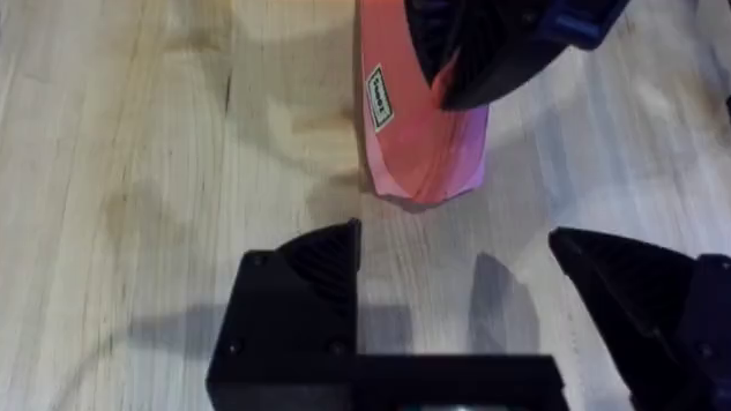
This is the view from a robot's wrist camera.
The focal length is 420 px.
**How far is the spot at pixel x=128, y=15 from me, looking through this camera?**
12.0 in.

**i need the depth for the spot at pixel x=138, y=394**
9.1 in.

**Depth-wise, the spot at pixel x=218, y=149 or the spot at pixel x=164, y=312: which comes first?**
The spot at pixel x=164, y=312.

**please estimate depth for the spot at pixel x=403, y=176**
10.2 in.

